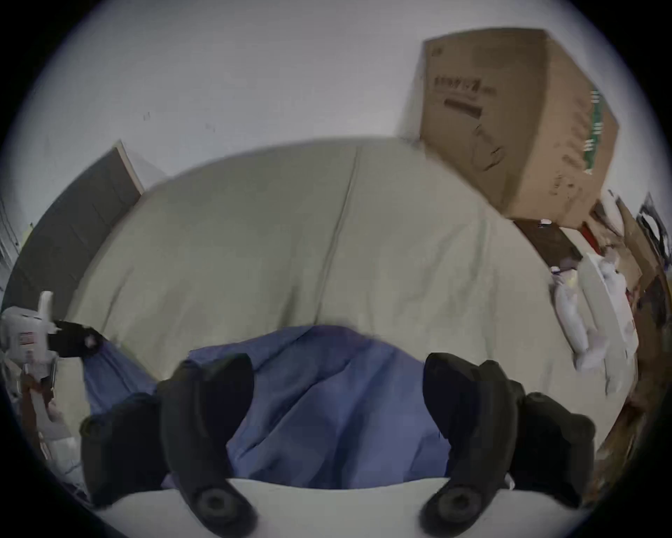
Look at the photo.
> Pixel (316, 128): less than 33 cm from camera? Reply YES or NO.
NO.
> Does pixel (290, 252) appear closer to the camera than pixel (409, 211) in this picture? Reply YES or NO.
YES.
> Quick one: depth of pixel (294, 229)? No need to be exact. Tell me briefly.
Close to 33 cm.
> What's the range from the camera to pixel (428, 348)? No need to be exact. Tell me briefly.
It's roughly 20 cm from the lens.
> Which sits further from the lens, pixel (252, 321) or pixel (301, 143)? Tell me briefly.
The farther one is pixel (301, 143).
